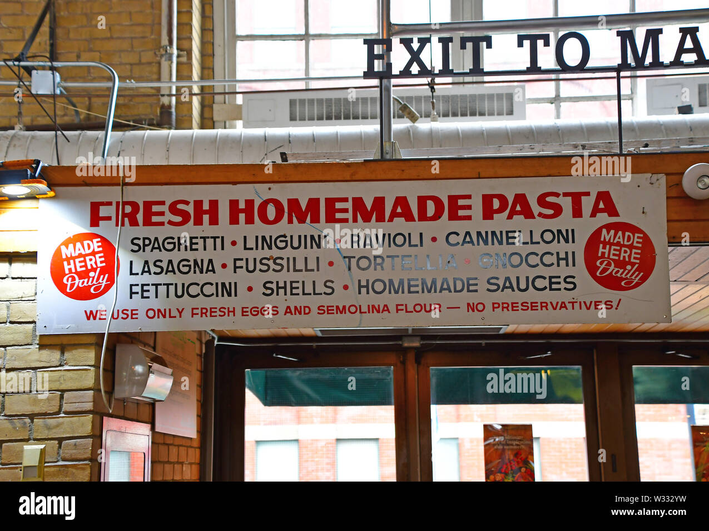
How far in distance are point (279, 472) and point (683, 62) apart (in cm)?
402

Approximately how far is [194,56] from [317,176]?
3185mm

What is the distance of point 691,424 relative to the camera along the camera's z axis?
587 centimetres

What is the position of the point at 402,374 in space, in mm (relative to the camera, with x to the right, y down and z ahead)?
(380, 867, 5954)

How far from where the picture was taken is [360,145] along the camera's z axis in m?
5.36

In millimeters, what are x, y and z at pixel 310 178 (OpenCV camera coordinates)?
(-211, -418, 3605)

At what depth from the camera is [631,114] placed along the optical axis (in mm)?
6405

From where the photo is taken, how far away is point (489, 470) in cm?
571

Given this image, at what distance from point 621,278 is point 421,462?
2.84 meters

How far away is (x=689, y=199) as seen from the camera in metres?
3.57

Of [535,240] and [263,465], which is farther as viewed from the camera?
[263,465]

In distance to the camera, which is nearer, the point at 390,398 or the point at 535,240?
the point at 535,240

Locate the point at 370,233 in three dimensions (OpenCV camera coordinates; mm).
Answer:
(76, -150, 3528)

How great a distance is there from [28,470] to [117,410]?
0.49 m

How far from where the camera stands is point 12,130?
569 centimetres

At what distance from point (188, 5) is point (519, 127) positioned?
9.63 feet

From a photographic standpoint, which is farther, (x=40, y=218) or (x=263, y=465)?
(x=263, y=465)

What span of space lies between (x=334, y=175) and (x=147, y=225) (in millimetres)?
915

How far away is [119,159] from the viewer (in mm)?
4762

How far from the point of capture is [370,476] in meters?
5.76

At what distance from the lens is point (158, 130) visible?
560 centimetres
